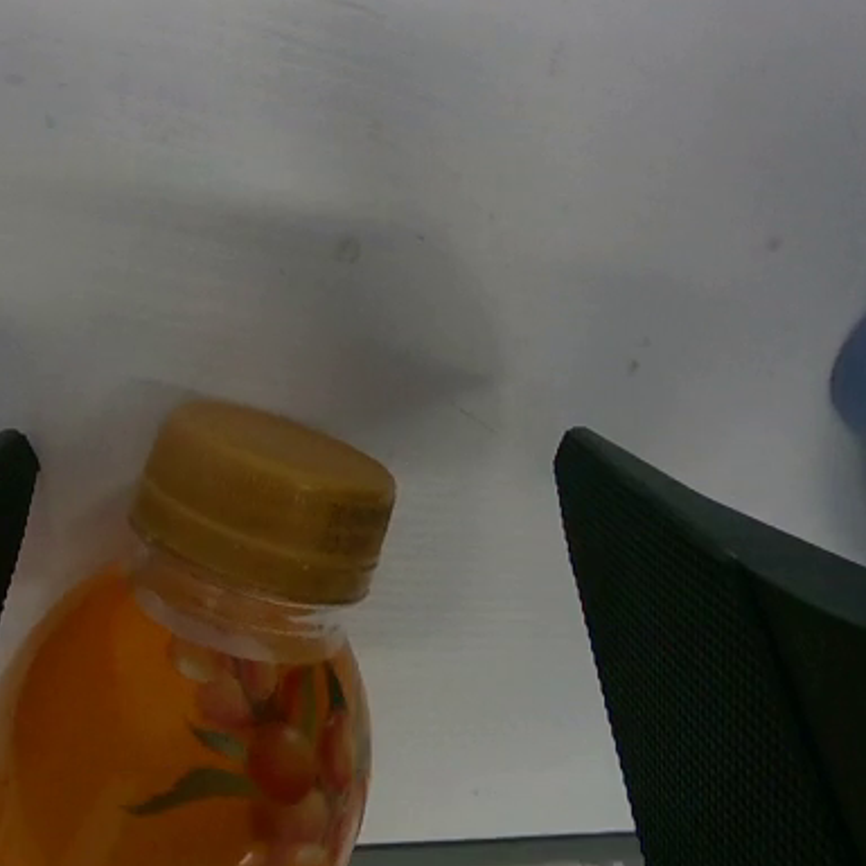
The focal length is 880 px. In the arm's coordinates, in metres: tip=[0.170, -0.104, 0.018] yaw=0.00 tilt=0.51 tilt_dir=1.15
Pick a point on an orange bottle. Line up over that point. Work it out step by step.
Orange bottle: pixel (204, 722)
Spot straight below the gripper: (281, 488)
Offset right in the image ≈ -0.017 m
Offset up in the image ≈ -0.018 m
Image right, in the arm's axes = (cos(yaw), sin(yaw)) = (cos(0.00), sin(0.00)) = (1.000, 0.000)
Image up, in the arm's axes = (-sin(yaw), cos(yaw)) = (0.000, 1.000)
Move = offset right · image right + offset up · image up = -0.017 · (1.000, 0.000) + (-0.018) · (0.000, 1.000) = (-0.017, -0.018) m
Goal = tip + move = (0.170, -0.104) + (-0.017, -0.018) = (0.153, -0.122) m
Length of the move = √((-0.017)² + (-0.018)²) = 0.025 m
Lined up already (within 0.02 m)? 0.025 ≥ 0.02, so no
